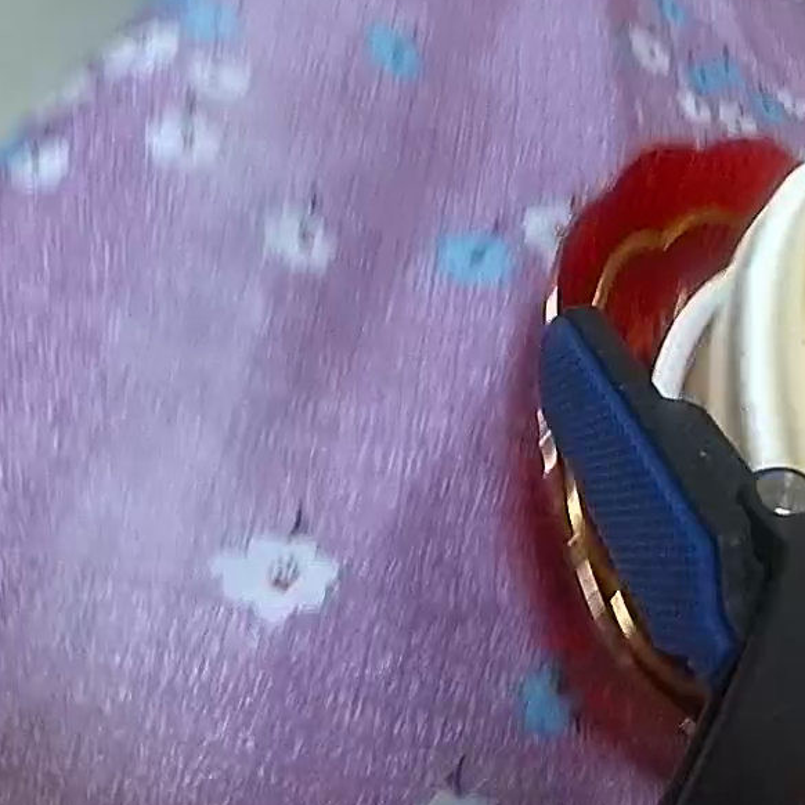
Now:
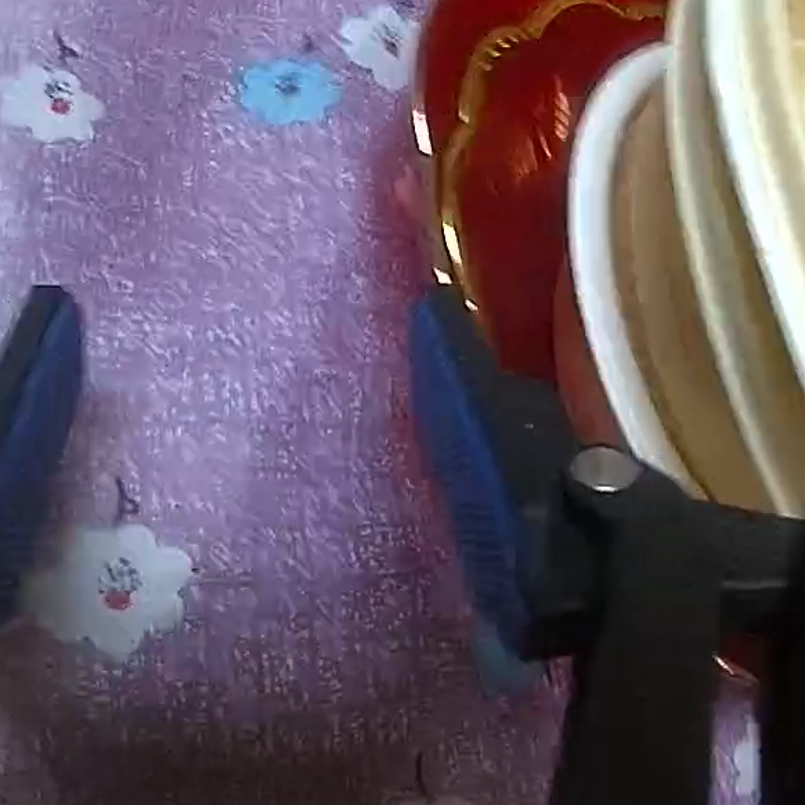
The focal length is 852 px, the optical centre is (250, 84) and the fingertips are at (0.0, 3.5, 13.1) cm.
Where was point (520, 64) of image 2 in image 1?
[649, 265]
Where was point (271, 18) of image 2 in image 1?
[472, 199]
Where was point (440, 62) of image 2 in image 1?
[583, 257]
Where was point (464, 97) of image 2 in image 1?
[599, 285]
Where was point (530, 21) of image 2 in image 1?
[665, 231]
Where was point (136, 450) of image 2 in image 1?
[317, 487]
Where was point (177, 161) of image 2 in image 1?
[385, 294]
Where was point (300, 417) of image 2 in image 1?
[438, 490]
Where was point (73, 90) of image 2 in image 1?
[318, 230]
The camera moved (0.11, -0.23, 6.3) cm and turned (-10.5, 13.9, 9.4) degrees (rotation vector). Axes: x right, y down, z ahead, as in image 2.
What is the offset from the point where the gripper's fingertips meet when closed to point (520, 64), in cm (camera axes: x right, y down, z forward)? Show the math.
In image 1: (649, 265)
Lens distortion: too large to triangulate
Depth: about 17.3 cm
Right of the camera: about 5.7 cm
Down from the camera: about -0.4 cm
From the fingertips = (right, down, depth) - fingertips = (5.7, -0.4, 17.3) - (0.0, 3.5, 13.1) = (5.7, -3.9, 4.2) cm
Between the fingers? no
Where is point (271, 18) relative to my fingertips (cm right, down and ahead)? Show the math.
In image 1: (472, 199)
Lens distortion: small
With the camera's turn undone = (472, 199) rotated by (10.5, -13.9, -9.4) degrees = (263, 21)
Disparity in x = 263 - 271 = -8 px, too small to triangulate
Depth: about 20.7 cm
Right of the camera = (x - centre x) * depth / focal length = (271 - 250) * 20.7 / 852 = 0.5 cm
Down from the camera = (y - centre y) * depth / focal length = (18 - 84) * 20.7 / 852 = -1.6 cm
From the fingertips = (right, down, depth) - fingertips = (0.5, -1.6, 20.7) - (0.0, 3.5, 13.1) = (0.5, -5.1, 7.6) cm
Between the fingers? no
